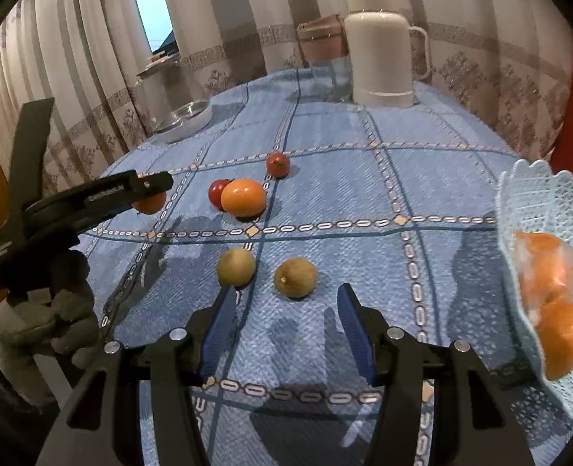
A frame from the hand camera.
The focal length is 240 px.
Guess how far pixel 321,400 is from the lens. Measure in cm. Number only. 10.1
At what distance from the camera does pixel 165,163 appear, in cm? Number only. 35.9
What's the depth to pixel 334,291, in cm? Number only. 15.0
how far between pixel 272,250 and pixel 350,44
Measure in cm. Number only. 37.7
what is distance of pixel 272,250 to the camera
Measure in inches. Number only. 7.3
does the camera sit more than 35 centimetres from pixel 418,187 No.
